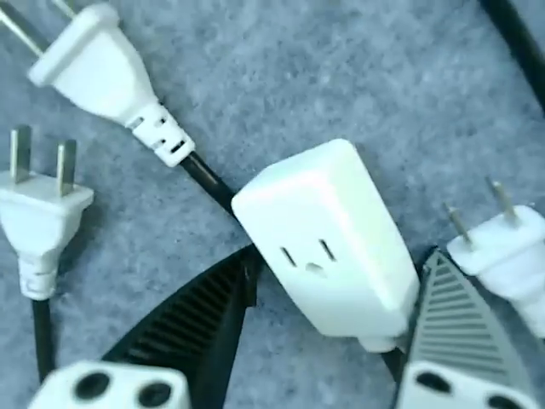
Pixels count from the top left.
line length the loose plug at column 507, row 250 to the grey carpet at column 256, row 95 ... 2.9 inches
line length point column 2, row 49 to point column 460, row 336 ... 4.9 inches
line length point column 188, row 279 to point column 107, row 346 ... 1.6 inches
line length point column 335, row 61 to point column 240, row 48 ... 0.9 inches
